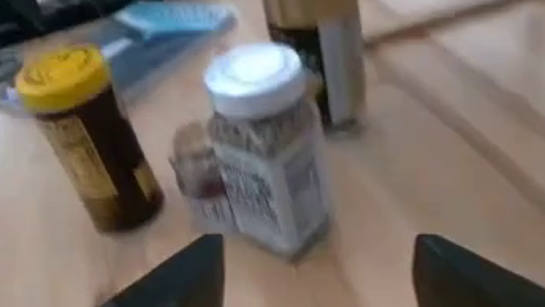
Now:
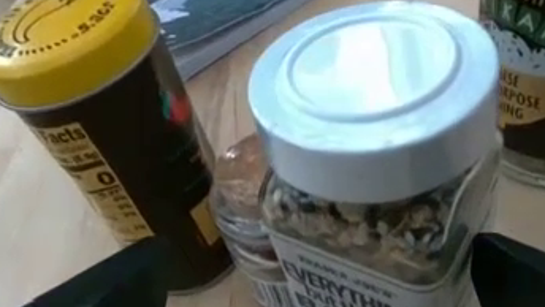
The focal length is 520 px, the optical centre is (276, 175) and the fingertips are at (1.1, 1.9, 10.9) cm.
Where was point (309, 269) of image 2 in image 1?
[228, 163]
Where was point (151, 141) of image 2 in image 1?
[114, 128]
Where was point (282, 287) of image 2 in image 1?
[207, 205]
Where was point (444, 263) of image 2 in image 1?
[279, 144]
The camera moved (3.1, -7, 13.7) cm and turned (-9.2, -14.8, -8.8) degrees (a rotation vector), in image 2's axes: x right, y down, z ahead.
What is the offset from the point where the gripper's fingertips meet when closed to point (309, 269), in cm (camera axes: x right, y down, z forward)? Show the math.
Same point in image 1: (228, 163)
Lens distortion: small
Corrected for the turn = (228, 163) rotated by (9.2, 14.8, 8.8) degrees = (372, 81)
Disparity in y = 81 - 269 = -188 px
Pixels from centre = 81 - 175 = -94 px
Depth = (focal length · move down - pixels from centre · move ahead) / disparity = (520 · (-7) - (-94) · 13.7) / (-188) = (-3640 - (-1287.8)) / (-188) = -2352.2 / (-188) = 12.5 cm
Right of the camera = (x - centre x) · depth / focal length = (309 - 276) · 12.5 / 520 = 0.8 cm
Down from the camera = (y - centre y) · depth / focal length = (269 - 175) · 12.5 / 520 = 2.3 cm
Offset = (right, down, depth) - fingertips = (0.8, 2.3, 12.5) - (1.1, 1.9, 10.9) = (-0.3, 0.4, 1.6) cm
Would the fingertips close on that exact spot? maybe
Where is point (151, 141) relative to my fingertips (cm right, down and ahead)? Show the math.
Same point in image 1: (114, 128)
Lens distortion: small
Corrected for the turn = (114, 128) rotated by (9.2, 14.8, 8.8) degrees = (266, 32)
Disparity in x = 266 - 151 = 115 px
Pixels from centre = 266 - 276 = -10 px
Depth = (focal length · move right - pixels from centre · move ahead) / disparity = (520 · 3.1 - (-10) · 13.7) / 115 = (1612 - (-137)) / 115 = 1749 / 115 = 15.2 cm
Right of the camera = (x - centre x) · depth / focal length = (151 - 276) · 15.2 / 520 = -3.7 cm
Down from the camera = (y - centre y) · depth / focal length = (141 - 175) · 15.2 / 520 = -1.0 cm
Offset = (right, down, depth) - fingertips = (-3.7, -1.0, 15.2) - (1.1, 1.9, 10.9) = (-4.8, -2.9, 4.3) cm
Would the fingertips close on that exact spot? no
